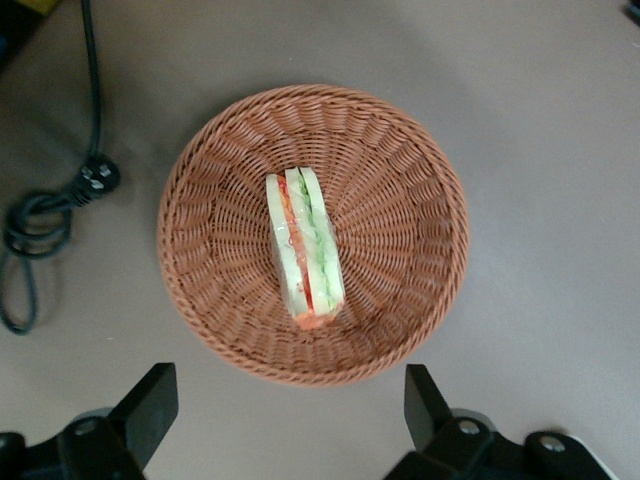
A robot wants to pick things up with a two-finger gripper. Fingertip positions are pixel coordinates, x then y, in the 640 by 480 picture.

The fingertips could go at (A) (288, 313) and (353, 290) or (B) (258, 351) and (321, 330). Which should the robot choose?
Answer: A

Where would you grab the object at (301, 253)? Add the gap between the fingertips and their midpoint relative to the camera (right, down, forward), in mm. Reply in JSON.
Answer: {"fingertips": [[268, 282], [357, 259]], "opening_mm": 77, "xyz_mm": [-8, 22, 326]}

